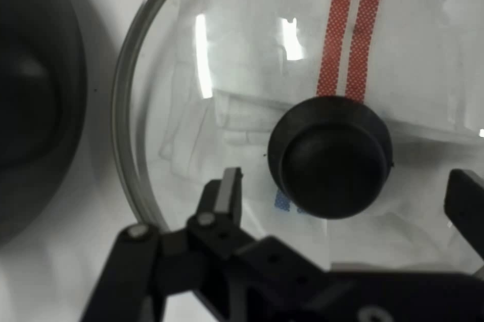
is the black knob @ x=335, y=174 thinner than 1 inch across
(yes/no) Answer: no
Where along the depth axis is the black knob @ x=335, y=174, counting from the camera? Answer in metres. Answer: 0.184
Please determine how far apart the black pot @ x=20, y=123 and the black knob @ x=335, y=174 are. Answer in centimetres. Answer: 14.7
